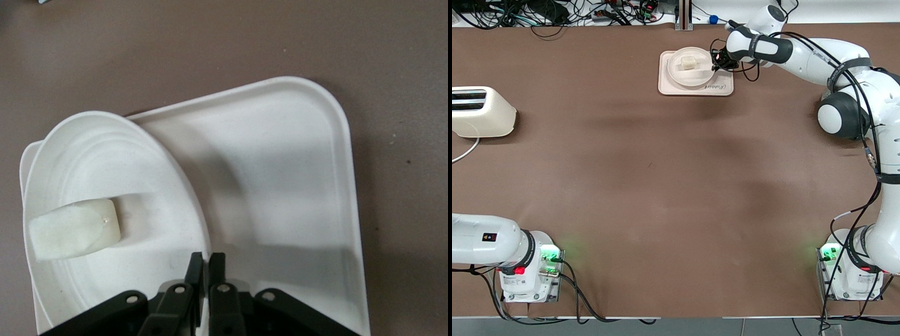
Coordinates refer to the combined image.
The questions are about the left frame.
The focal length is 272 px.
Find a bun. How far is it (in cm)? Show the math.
Location: (73, 228)
Endpoints: (31, 242), (117, 218)
Size in the image = sqrt((117 - 31)**2 + (242 - 218)**2) = 89 px
True size ~ 6.1 cm
Distance from the camera = focal length * true size / size in the image = 272 * 6.1 / 89 = 18.6 cm
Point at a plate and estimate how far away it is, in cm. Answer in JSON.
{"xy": [91, 157], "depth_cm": 21.7}
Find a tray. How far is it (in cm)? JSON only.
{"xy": [288, 176], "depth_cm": 15.4}
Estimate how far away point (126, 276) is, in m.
0.213
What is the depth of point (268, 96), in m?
0.156
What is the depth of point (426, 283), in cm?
12.8
